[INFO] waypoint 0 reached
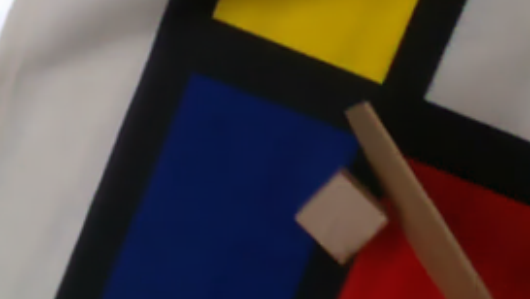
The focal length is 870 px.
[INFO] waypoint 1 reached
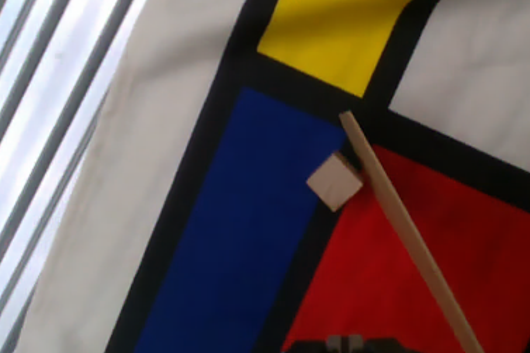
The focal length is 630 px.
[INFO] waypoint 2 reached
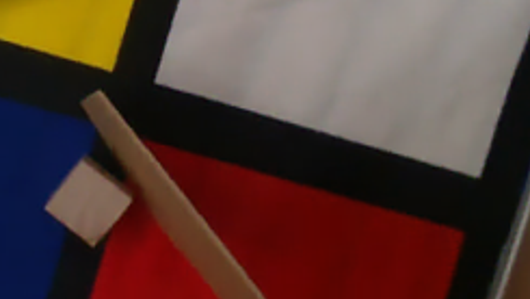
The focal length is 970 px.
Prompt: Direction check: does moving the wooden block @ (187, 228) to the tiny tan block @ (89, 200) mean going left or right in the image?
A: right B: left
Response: B

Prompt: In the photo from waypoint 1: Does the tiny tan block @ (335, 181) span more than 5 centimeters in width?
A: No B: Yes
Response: A

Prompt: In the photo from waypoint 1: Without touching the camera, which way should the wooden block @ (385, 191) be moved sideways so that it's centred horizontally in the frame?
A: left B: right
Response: A

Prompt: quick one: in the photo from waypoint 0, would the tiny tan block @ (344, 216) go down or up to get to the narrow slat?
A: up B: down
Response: B

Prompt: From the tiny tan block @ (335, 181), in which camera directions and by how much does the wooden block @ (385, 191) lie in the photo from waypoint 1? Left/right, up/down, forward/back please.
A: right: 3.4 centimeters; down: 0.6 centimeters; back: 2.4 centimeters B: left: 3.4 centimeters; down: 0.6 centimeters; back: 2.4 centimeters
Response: A

